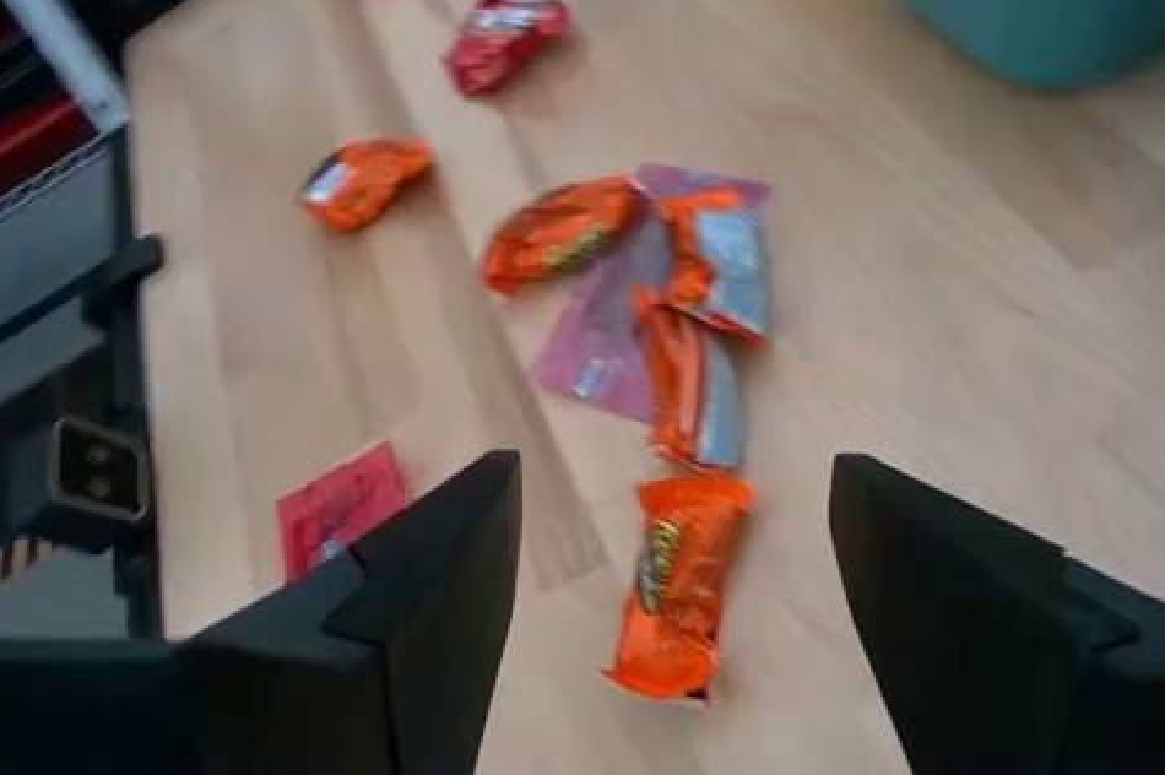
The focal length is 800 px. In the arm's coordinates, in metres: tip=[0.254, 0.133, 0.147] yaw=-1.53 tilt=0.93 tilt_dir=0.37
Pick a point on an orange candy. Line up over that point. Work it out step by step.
Orange candy: at (364, 175)
Where the gripper would land: (855, 635)
Gap right in the image ≈ -0.202 m
Gap up in the image ≈ 0.226 m
Image right, in the arm's axes = (cos(yaw), sin(yaw)) = (cos(-1.53), sin(-1.53)) = (0.041, -0.999)
Image up, in the arm's axes = (-sin(yaw), cos(yaw)) = (0.999, 0.041)
Move = gap right · image right + gap up · image up = -0.202 · (0.041, -0.999) + 0.226 · (0.999, 0.041) = (0.217, 0.211) m
Target = tip + move = (0.254, 0.133) + (0.217, 0.211) = (0.471, 0.344) m
Length of the move = √(0.217² + 0.211²) = 0.303 m
Lined up before moving (within 0.02 m)? 0.303 ≥ 0.02, so no
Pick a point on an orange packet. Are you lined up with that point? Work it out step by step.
Orange packet: at (695, 506)
Where the gripper would land: (855, 635)
Gap right in the image ≈ -0.041 m
Gap up in the image ≈ 0.040 m
Image right, in the arm's axes = (cos(yaw), sin(yaw)) = (cos(-1.53), sin(-1.53)) = (0.041, -0.999)
Image up, in the arm's axes = (-sin(yaw), cos(yaw)) = (0.999, 0.041)
Move = gap right · image right + gap up · image up = -0.041 · (0.041, -0.999) + 0.040 · (0.999, 0.041) = (0.038, 0.043) m
Target = tip + move = (0.254, 0.133) + (0.038, 0.043) = (0.292, 0.176) m
Length of the move = √(0.038² + 0.043²) = 0.057 m
Lined up (within 0.02 m)? 0.057 ≥ 0.02, so no
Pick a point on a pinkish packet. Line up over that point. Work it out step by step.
Pinkish packet: at (587, 366)
Where the gripper would land: (855, 635)
Gap right in the image ≈ -0.086 m
Gap up in the image ≈ 0.105 m
Image right, in the arm's axes = (cos(yaw), sin(yaw)) = (cos(-1.53), sin(-1.53)) = (0.041, -0.999)
Image up, in the arm's axes = (-sin(yaw), cos(yaw)) = (0.999, 0.041)
Move = gap right · image right + gap up · image up = -0.086 · (0.041, -0.999) + 0.105 · (0.999, 0.041) = (0.101, 0.090) m
Target = tip + move = (0.254, 0.133) + (0.101, 0.090) = (0.355, 0.223) m
Length of the move = √(0.101² + 0.090²) = 0.135 m
Lined up before moving (within 0.02 m)? 0.135 ≥ 0.02, so no
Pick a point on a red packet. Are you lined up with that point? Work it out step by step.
Red packet: at (332, 513)
Where the gripper would land: (855, 635)
Gap right in the image ≈ -0.199 m
Gap up in the image ≈ 0.057 m
Image right, in the arm's axes = (cos(yaw), sin(yaw)) = (cos(-1.53), sin(-1.53)) = (0.041, -0.999)
Image up, in the arm's axes = (-sin(yaw), cos(yaw)) = (0.999, 0.041)
Move = gap right · image right + gap up · image up = -0.199 · (0.041, -0.999) + 0.057 · (0.999, 0.041) = (0.049, 0.201) m
Target = tip + move = (0.254, 0.133) + (0.049, 0.201) = (0.303, 0.334) m
Length of the move = √(0.049² + 0.201²) = 0.207 m
Lined up (within 0.02 m)? 0.207 ≥ 0.02, so no
